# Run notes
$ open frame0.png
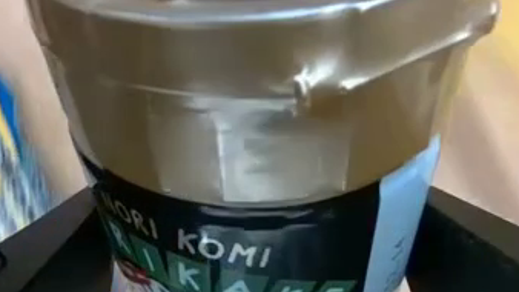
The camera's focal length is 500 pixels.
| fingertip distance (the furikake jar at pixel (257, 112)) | 6.2 centimeters |
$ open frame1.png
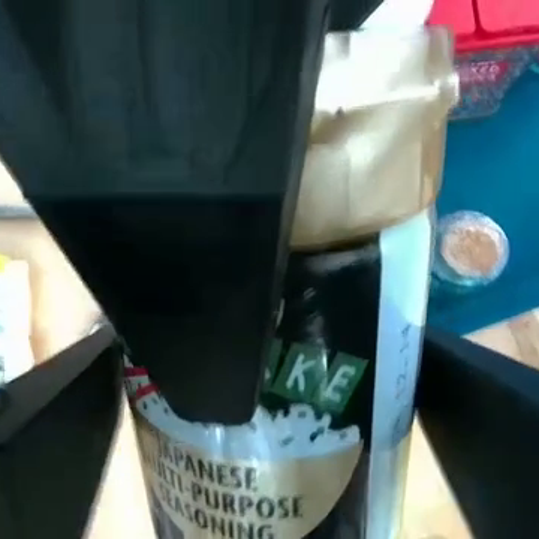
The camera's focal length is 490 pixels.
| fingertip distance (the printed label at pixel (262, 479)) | 3.4 centimeters |
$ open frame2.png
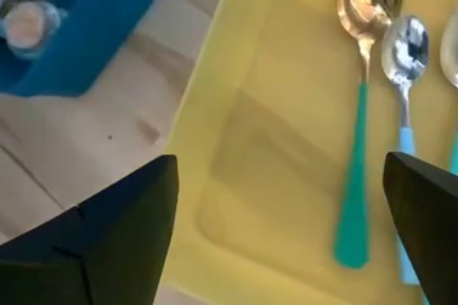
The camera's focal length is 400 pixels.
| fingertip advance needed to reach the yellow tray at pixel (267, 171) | 13.2 centimeters |
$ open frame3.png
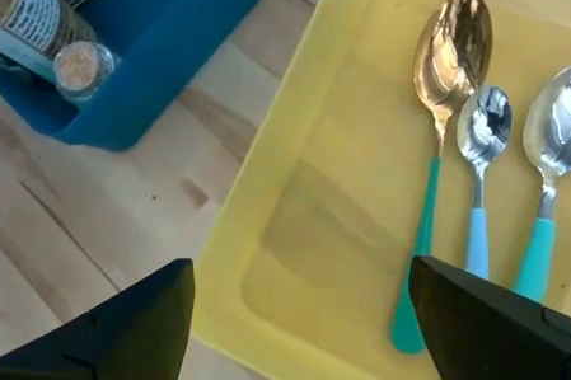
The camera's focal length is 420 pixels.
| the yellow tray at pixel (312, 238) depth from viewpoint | 25.5 centimeters |
